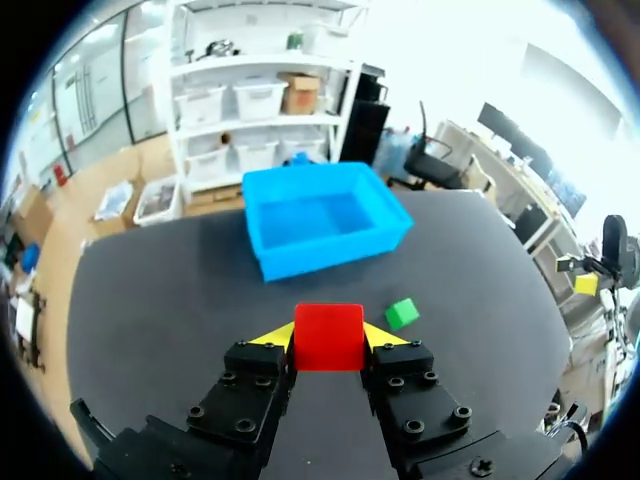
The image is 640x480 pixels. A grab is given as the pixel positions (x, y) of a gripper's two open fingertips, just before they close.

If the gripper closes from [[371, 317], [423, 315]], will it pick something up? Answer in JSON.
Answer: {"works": true}

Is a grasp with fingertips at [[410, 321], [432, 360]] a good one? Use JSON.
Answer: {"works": false, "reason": "finger_hits_object"}

